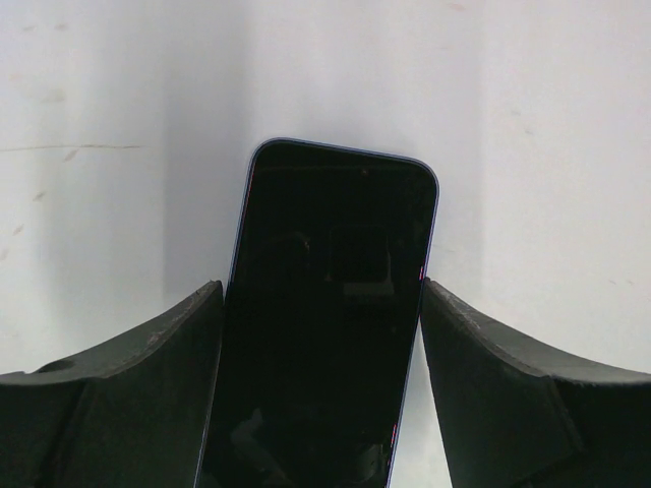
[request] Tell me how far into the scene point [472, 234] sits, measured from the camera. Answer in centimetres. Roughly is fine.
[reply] 15 centimetres
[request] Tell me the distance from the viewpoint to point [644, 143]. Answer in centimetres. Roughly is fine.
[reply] 15 centimetres
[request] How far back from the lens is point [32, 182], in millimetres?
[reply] 157 millimetres
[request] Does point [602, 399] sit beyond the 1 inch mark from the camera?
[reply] Yes
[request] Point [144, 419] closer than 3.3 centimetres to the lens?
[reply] No
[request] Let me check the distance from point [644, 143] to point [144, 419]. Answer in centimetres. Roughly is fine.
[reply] 20 centimetres
